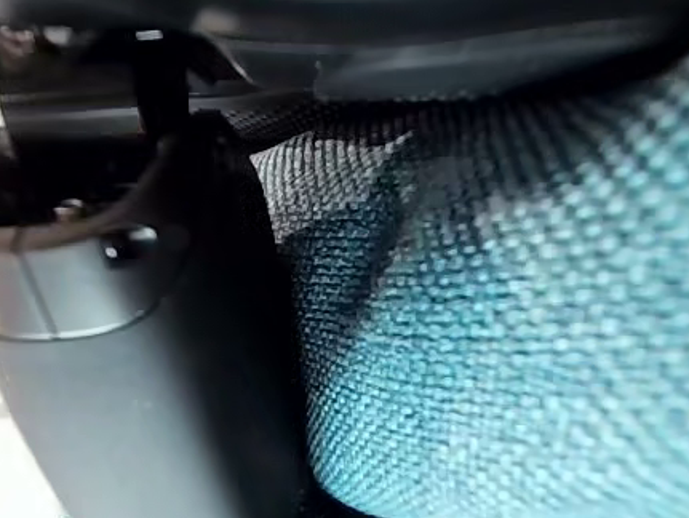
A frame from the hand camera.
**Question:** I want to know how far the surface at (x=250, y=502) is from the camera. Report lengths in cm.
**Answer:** Roughly 7.1 cm from the viewpoint.

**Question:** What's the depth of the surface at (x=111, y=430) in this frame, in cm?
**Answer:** Around 6.2 cm.

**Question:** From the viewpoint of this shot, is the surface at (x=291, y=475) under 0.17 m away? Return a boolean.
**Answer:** true

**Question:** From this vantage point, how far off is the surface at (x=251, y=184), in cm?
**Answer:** Depth: 7.0 cm.

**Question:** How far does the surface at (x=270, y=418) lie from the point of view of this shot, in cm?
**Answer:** Close to 7.0 cm.

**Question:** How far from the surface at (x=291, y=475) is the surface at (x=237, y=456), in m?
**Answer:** I'd say 0.011 m.

